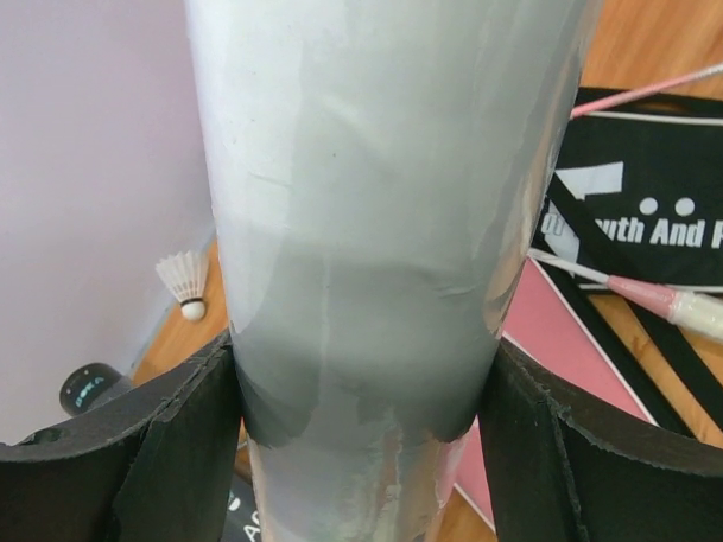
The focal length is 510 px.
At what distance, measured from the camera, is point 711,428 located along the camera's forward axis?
0.322 metres

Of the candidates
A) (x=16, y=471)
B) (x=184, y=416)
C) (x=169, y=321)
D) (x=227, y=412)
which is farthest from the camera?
(x=169, y=321)

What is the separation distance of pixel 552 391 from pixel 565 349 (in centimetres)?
28.9

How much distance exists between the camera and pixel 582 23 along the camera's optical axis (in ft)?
0.227

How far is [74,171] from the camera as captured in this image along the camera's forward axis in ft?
1.834

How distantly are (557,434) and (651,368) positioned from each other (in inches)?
12.56

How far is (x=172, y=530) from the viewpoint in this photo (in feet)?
0.278

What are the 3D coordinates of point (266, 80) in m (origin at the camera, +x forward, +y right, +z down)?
(0.068, -0.013, -0.025)

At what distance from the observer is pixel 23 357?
1.924 ft

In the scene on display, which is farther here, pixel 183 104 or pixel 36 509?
pixel 183 104

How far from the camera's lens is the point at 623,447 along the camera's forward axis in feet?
0.228

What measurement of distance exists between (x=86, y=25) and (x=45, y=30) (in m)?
0.038

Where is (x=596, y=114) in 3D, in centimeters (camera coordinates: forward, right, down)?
(43.2, 20.0, -13.3)

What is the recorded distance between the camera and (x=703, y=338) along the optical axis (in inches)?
13.49

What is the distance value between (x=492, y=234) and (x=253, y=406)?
67mm

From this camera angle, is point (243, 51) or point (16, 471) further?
point (243, 51)

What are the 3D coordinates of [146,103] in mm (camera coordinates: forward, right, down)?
(585, -244, -190)

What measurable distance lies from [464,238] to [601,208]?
370 millimetres

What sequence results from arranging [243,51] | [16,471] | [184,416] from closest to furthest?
[16,471] < [243,51] < [184,416]

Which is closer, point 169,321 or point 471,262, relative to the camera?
point 471,262

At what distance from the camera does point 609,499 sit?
0.066 m

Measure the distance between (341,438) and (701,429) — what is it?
1.052ft

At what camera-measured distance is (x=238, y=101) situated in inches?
2.86
